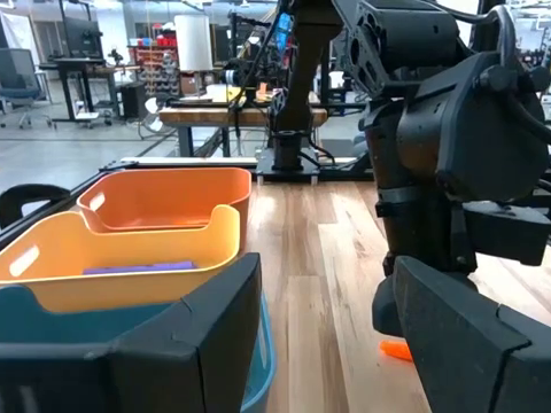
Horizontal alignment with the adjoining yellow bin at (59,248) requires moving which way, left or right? Left!
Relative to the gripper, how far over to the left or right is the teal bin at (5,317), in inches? I'd say 9.4 inches to the left.
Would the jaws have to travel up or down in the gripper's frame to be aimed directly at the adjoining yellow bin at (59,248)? It's down in the gripper's frame.
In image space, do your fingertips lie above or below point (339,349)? In the picture, the fingertips are above point (339,349).
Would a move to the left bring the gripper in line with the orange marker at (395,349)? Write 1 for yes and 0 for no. 0
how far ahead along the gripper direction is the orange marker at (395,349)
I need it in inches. 6.7 inches.
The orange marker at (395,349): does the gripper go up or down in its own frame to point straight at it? It's down in the gripper's frame.
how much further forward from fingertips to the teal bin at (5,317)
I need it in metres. The teal bin at (5,317): 0.138 metres.
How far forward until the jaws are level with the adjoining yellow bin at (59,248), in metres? Approximately 0.251 metres.
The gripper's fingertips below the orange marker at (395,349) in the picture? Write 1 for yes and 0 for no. 0.
